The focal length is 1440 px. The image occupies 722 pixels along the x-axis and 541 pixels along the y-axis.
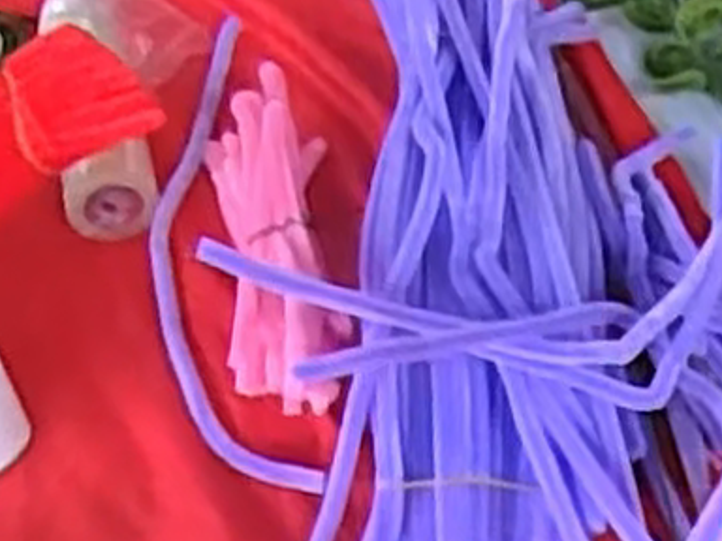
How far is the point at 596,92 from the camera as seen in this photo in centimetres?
63.7

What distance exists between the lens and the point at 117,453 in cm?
53.2

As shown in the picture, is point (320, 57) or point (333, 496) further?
point (320, 57)

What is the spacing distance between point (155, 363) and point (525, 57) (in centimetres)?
19.6

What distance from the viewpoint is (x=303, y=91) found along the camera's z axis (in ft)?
2.166

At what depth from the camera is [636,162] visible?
0.586 meters

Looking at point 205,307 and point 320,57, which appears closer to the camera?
point 205,307

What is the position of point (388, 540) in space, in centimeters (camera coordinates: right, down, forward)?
(0.9, 8.9, 47.3)

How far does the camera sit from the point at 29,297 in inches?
23.25

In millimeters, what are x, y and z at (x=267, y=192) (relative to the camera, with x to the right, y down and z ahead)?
(-37, -32, 587)

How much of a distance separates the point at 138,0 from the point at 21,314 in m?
0.181

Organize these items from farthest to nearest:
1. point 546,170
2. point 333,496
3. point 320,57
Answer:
point 320,57 → point 546,170 → point 333,496

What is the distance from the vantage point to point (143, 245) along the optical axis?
1.965 ft

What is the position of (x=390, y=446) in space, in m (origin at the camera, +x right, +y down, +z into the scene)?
(0.010, 0.059, 0.485)

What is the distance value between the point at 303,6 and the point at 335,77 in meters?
0.063

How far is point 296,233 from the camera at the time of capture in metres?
0.575

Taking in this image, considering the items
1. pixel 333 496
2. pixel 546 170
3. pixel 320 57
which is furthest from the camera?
pixel 320 57

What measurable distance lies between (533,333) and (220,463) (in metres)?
0.124

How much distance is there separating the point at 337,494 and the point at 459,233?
0.105 m

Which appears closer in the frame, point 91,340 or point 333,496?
point 333,496

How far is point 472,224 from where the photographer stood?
1.737 ft

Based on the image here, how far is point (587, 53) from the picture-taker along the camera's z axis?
65.0 cm

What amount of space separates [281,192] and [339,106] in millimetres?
83
